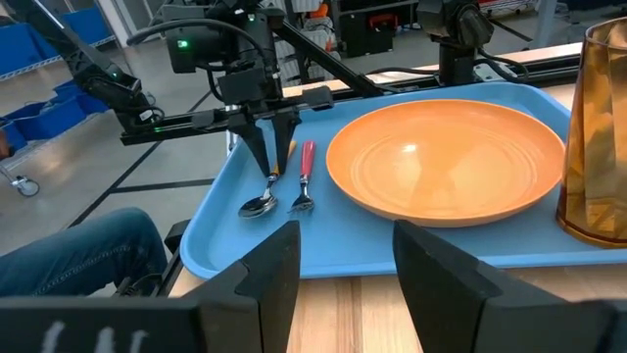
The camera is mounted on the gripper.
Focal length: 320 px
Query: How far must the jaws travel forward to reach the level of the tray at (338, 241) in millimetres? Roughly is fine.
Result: 170 mm.
